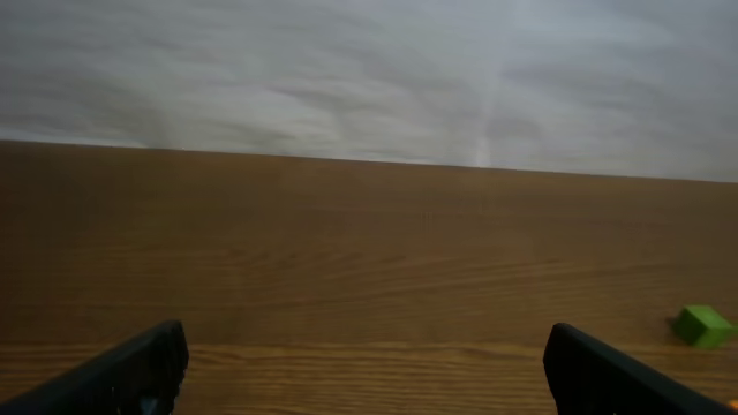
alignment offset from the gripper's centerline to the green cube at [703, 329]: right 29.5 centimeters, then down 17.1 centimeters
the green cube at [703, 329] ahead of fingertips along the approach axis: 19.7 centimeters
